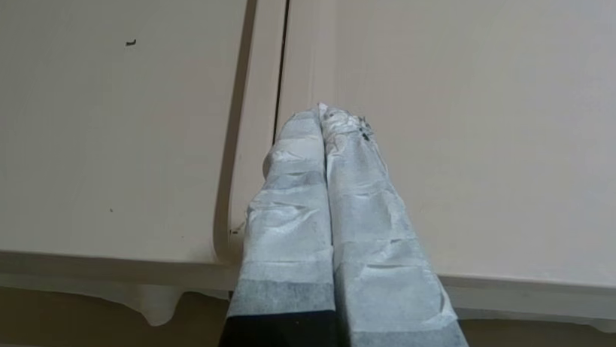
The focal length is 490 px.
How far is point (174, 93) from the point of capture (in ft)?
0.822

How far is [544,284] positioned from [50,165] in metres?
0.232

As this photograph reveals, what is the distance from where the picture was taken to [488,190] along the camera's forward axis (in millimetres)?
230

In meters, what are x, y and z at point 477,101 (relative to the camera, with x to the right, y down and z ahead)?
(0.087, -0.037, 0.252)

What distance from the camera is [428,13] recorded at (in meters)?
0.280

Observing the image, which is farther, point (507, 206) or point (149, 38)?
point (149, 38)

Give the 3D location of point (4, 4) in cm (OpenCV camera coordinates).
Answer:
(-18.5, -10.3, 28.0)

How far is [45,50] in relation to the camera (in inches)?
10.39

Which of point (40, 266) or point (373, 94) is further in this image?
point (373, 94)

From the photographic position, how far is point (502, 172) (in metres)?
0.234

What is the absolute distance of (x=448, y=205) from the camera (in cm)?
22.6

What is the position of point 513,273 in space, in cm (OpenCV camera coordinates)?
(8.6, 4.2, 21.2)

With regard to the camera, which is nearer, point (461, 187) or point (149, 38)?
point (461, 187)

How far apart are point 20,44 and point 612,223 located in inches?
12.54

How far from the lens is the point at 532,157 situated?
238 millimetres

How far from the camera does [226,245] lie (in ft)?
0.702

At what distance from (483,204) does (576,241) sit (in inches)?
1.63

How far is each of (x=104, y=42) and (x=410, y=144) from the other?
17.9 cm

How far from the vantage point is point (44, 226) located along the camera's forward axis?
217mm

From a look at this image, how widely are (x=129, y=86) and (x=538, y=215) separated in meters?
0.212

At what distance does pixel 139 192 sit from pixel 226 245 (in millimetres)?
50
